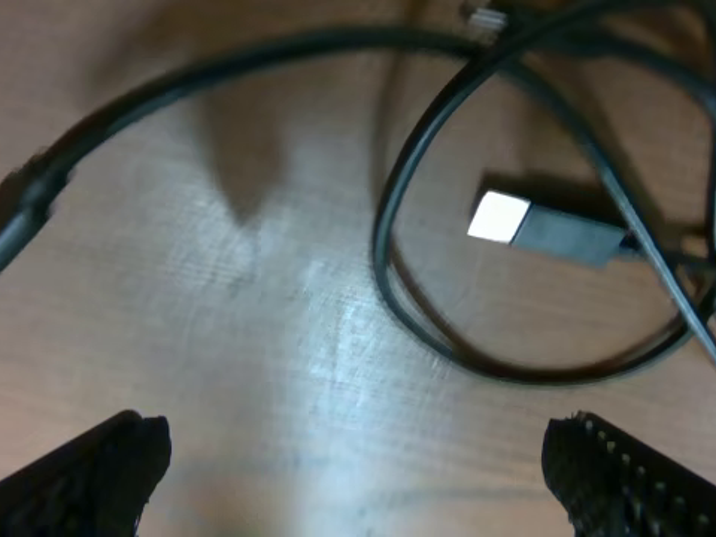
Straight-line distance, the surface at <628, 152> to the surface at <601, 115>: 0.014 m.
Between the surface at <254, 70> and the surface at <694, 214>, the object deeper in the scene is the surface at <694, 214>.
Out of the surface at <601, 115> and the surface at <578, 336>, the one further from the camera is the surface at <578, 336>.
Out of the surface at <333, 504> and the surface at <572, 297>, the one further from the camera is the surface at <333, 504>.
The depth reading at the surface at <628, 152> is 0.127 m.
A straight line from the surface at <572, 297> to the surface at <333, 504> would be 0.129 m long.
